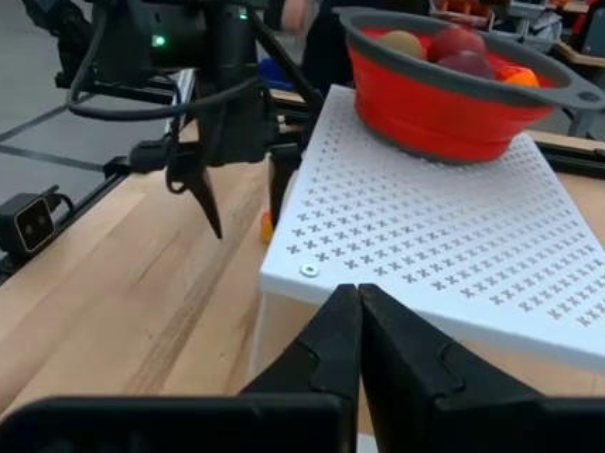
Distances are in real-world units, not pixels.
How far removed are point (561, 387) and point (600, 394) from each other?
31 mm

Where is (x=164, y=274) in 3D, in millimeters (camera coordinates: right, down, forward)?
(-134, 47, 448)

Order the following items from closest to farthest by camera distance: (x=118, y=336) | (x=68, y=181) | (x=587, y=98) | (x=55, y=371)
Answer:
(x=587, y=98), (x=55, y=371), (x=118, y=336), (x=68, y=181)

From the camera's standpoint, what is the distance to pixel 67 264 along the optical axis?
1.466 feet

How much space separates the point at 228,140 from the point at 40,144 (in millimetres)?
2649

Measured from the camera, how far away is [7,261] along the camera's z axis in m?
0.439

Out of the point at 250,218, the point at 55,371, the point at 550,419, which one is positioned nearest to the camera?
the point at 550,419

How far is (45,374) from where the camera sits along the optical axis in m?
0.344

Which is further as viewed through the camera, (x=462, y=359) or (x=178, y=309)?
(x=178, y=309)

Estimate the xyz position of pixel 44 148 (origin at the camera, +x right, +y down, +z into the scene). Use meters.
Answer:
(-1.423, -0.429, 2.530)

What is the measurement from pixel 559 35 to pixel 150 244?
2.518 m

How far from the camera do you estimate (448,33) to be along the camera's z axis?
0.399 m

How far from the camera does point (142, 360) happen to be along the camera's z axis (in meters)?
0.363

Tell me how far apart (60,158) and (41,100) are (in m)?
0.915

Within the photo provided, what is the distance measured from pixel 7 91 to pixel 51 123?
666 mm

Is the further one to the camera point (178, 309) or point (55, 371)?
point (178, 309)

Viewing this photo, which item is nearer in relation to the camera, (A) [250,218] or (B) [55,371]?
(B) [55,371]

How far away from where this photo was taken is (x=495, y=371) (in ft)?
0.204

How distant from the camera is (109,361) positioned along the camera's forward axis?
35.9 cm

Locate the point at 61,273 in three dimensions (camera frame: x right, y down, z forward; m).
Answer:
(-0.229, 0.044, 0.437)

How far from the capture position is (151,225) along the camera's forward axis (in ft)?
1.683

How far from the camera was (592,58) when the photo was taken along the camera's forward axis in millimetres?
2148

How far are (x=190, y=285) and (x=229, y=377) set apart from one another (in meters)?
0.114
